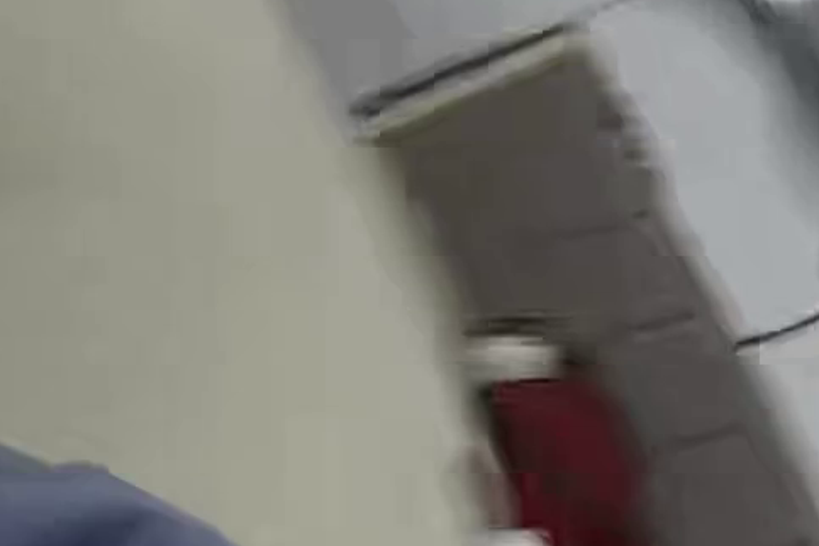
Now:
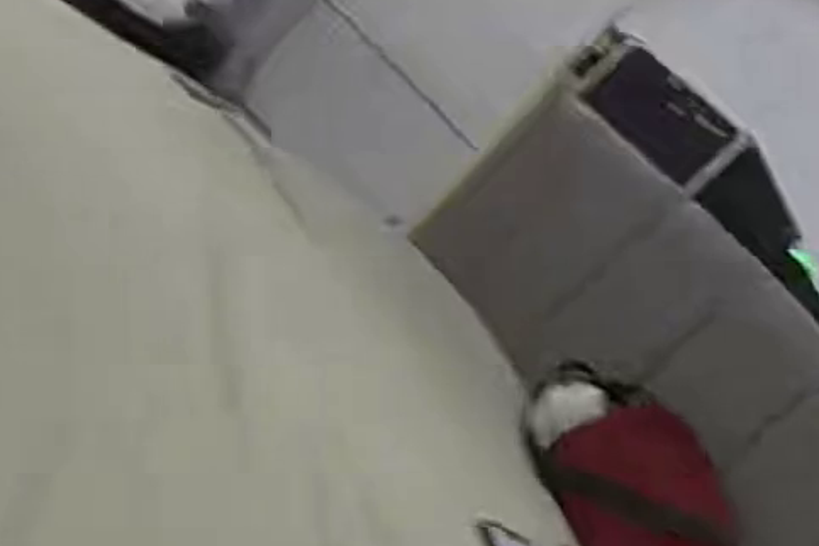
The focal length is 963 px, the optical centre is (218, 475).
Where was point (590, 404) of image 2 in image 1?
[531, 364]
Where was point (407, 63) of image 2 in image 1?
out of view
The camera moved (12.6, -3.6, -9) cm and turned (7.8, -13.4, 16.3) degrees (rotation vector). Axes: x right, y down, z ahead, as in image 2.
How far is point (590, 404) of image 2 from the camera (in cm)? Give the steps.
In image 1: (531, 364)
Lens distortion: too large to triangulate
Estimated depth: about 103.8 cm
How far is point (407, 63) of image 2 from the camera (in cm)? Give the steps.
In image 1: out of view, so can't triangulate
Estimated depth: about 299.8 cm
